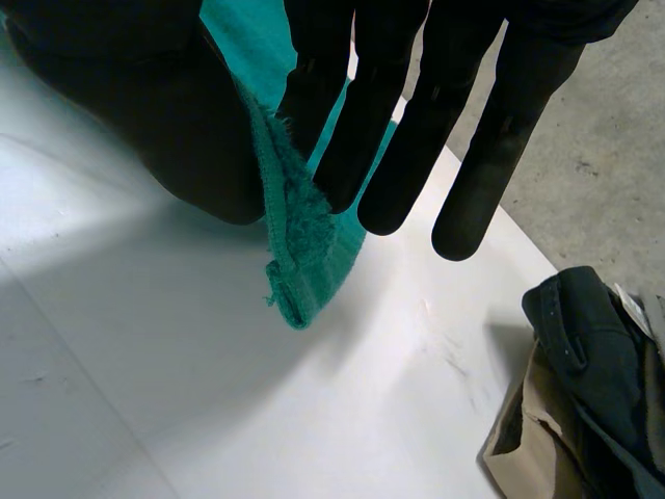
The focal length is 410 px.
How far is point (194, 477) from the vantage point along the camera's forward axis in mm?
117

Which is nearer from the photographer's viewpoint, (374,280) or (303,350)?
(303,350)

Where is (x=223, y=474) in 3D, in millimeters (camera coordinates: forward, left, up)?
(122, 31, -69)

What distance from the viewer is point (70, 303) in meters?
0.12

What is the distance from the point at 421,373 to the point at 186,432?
12.3 centimetres

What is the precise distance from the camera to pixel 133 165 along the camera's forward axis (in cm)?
17.0

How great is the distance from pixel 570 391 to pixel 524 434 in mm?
39

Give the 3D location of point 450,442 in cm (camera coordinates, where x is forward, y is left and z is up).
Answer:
(19.1, -5.7, -9.2)

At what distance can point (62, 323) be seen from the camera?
0.12 meters

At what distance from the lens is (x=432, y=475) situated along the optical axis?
17.2 cm

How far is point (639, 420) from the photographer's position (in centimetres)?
18.7

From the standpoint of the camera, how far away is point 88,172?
0.15 m

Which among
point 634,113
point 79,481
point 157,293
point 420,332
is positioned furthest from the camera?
point 634,113

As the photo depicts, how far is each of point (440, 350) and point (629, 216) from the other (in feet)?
1.46

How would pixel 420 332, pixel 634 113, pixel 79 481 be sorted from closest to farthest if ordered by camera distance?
pixel 79 481 < pixel 420 332 < pixel 634 113

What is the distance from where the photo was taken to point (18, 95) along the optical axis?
0.15 metres

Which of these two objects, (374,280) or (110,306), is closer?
(110,306)

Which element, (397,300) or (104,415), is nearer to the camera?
(104,415)

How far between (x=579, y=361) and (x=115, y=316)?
213mm

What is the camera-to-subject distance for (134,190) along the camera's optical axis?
16.2 cm

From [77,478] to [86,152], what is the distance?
116 millimetres

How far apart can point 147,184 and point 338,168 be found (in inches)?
3.32

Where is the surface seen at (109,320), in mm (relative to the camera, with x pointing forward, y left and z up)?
(128, 69, -23)
